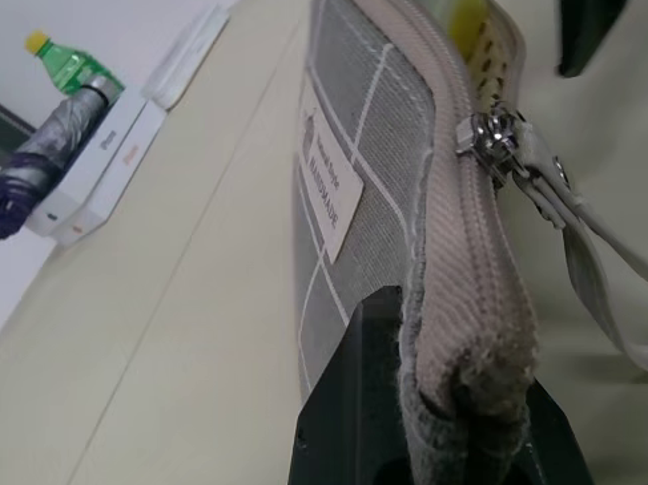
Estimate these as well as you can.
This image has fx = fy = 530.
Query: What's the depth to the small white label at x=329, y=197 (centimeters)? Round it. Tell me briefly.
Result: I'd say 14 cm.
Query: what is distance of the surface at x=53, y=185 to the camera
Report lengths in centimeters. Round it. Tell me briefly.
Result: About 55 cm.
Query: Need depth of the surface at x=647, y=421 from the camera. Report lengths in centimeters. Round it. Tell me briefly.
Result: 10 cm or so.
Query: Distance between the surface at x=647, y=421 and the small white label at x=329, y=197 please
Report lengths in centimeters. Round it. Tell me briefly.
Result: About 9 cm, straight-line.
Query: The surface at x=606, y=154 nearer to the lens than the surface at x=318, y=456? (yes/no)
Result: No.
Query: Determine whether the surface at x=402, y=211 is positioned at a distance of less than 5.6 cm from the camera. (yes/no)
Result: No.
